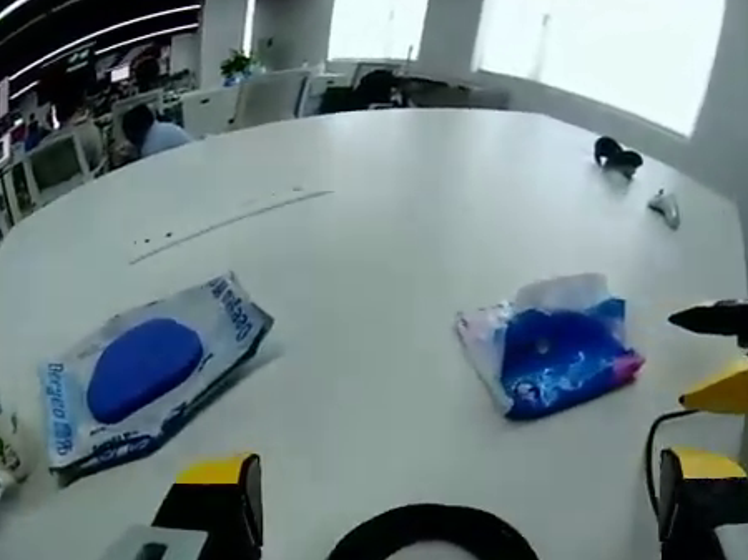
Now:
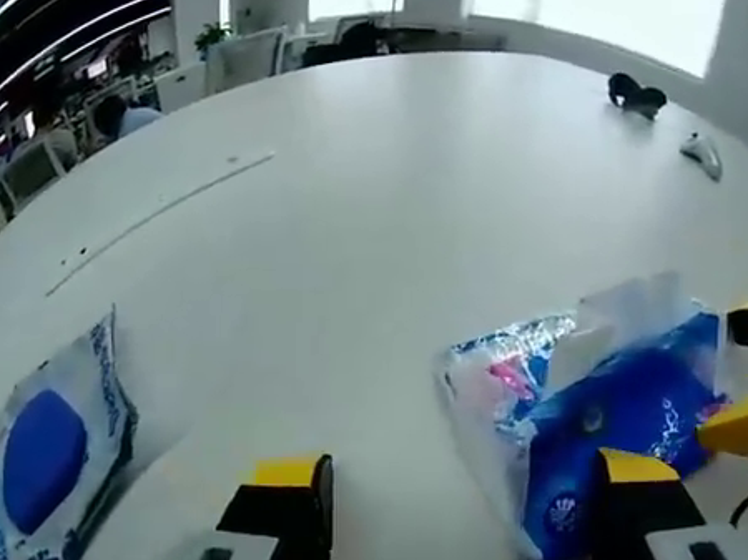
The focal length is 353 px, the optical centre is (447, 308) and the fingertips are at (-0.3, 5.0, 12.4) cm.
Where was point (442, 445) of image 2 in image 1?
[456, 358]
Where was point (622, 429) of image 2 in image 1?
[562, 354]
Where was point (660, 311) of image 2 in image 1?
[589, 293]
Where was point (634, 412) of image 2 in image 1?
[569, 346]
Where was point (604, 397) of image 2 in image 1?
[549, 336]
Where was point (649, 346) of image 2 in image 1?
[576, 312]
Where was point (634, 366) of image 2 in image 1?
[568, 322]
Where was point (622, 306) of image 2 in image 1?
[564, 286]
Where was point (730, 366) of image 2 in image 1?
[634, 332]
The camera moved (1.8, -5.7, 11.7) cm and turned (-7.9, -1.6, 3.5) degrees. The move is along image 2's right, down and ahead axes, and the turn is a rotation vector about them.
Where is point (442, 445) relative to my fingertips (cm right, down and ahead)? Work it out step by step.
Same point in image 1: (456, 358)
Lens distortion: small
Without the rotation = (456, 358) rotated by (7.9, 1.6, -3.5) degrees = (467, 308)
Disparity in y = 308 - 445 = -137 px
Pixels from centre = 308 - 308 = 0 px
Depth = (focal length * move down - pixels from centre * move ahead) / disparity = (353 * (-5.7) - 0 * 11.7) / (-137) = (-2012.1 - 0) / (-137) = -2012.1 / (-137) = 14.7 cm
Right of the camera: about -0.2 cm
Down from the camera: about 6.0 cm
Offset = (right, down, depth) - fingertips = (-0.2, 6.0, 14.7) - (-0.3, 5.0, 12.4) = (0.1, 1.0, 2.3) cm
Between the fingers? no
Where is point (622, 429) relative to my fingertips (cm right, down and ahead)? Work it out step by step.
Same point in image 1: (562, 354)
Lens distortion: too large to triangulate
Estimated depth: about 13.2 cm
Right of the camera: about 7.5 cm
Down from the camera: about 5.2 cm
Offset = (right, down, depth) - fingertips = (7.5, 5.2, 13.2) - (-0.3, 5.0, 12.4) = (7.8, 0.2, 0.8) cm
Between the fingers? no
